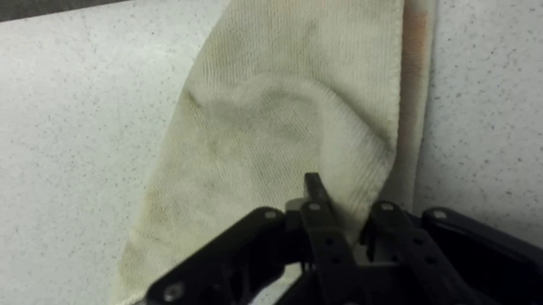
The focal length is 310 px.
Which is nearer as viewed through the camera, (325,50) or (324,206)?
(324,206)

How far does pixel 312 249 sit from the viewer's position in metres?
0.094

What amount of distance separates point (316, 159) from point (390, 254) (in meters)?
0.090

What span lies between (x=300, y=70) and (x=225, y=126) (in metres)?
0.061

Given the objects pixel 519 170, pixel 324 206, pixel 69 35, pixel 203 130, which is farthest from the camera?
pixel 69 35

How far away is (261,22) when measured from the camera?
0.193 m

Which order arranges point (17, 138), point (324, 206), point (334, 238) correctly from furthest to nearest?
point (17, 138)
point (324, 206)
point (334, 238)

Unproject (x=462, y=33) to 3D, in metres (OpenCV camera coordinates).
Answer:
(0.103, -0.065, 0.169)

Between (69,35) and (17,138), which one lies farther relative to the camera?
(17,138)

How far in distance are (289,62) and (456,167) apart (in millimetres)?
116

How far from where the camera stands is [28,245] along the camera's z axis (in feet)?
0.947

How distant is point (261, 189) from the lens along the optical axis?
7.86 inches

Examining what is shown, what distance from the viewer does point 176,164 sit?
219 millimetres

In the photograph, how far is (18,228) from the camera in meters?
0.290

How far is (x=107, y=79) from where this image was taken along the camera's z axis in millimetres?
241

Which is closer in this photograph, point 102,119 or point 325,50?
point 325,50

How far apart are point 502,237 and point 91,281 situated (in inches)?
11.84

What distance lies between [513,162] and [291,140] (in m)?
0.123

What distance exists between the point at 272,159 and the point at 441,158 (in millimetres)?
99

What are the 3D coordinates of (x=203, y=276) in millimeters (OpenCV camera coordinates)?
(-20, 35, 89)

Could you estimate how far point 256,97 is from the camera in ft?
0.640

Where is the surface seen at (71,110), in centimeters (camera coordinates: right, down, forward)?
(-16.4, -3.5, 25.5)

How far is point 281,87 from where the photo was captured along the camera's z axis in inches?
7.50
